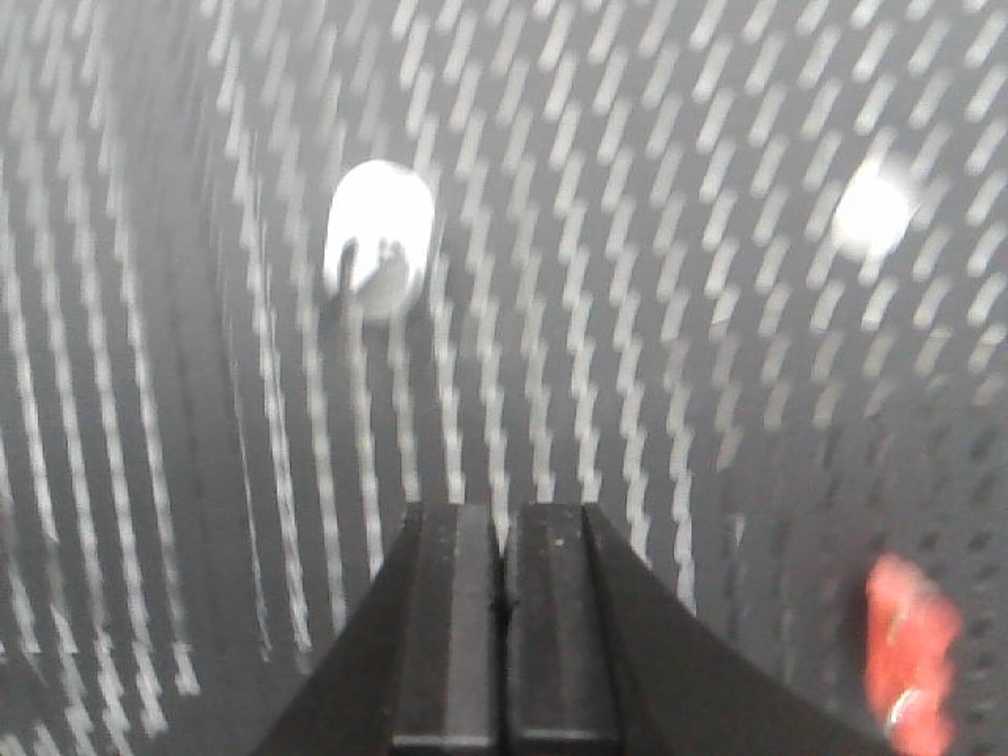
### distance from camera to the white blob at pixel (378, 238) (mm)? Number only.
277

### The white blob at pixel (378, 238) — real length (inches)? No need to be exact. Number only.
2

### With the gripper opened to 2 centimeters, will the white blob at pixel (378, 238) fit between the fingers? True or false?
False.

